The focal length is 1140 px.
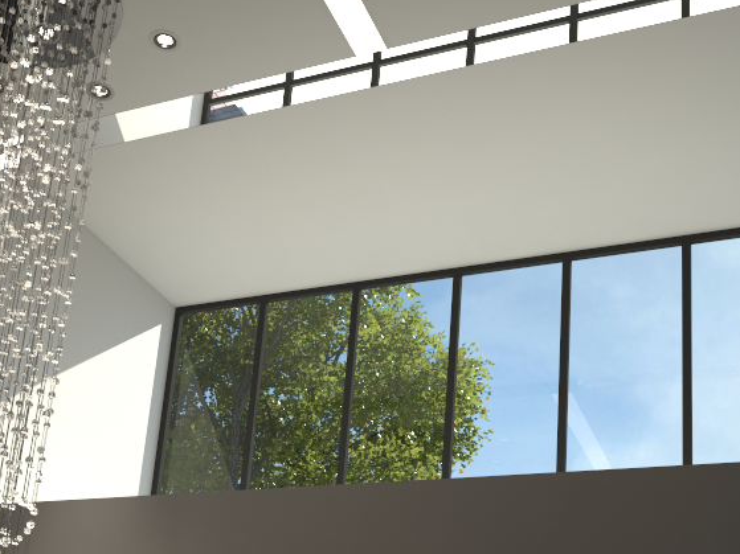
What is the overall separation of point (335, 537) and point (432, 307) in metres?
3.53

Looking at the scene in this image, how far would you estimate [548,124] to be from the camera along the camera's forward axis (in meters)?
7.85

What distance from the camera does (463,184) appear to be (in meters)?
8.48

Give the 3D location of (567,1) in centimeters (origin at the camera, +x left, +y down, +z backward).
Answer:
(-107, -147, -689)

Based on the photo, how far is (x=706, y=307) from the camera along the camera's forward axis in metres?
8.59

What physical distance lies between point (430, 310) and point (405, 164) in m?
1.55

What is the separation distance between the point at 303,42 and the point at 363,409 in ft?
10.3

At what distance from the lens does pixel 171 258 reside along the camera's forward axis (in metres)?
9.64

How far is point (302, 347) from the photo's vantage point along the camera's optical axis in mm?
9724

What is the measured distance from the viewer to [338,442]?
30.1ft

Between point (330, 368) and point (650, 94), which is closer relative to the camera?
point (650, 94)

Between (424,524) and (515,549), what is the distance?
0.52 metres

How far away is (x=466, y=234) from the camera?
907cm

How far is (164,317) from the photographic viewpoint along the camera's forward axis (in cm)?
1021

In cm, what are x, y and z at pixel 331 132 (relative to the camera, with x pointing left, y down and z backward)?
(27, -94, -804)

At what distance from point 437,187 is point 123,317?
290 cm

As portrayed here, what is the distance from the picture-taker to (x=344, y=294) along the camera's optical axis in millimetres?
9824

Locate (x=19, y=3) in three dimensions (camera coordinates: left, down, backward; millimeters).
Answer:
(1845, -1412, -6267)

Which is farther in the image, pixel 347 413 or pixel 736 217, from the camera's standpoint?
pixel 347 413

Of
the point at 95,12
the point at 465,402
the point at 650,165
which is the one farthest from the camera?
the point at 465,402

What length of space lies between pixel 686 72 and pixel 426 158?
68.9 inches

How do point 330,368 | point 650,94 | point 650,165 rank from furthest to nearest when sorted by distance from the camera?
point 330,368
point 650,165
point 650,94

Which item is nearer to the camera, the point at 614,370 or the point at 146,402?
the point at 614,370
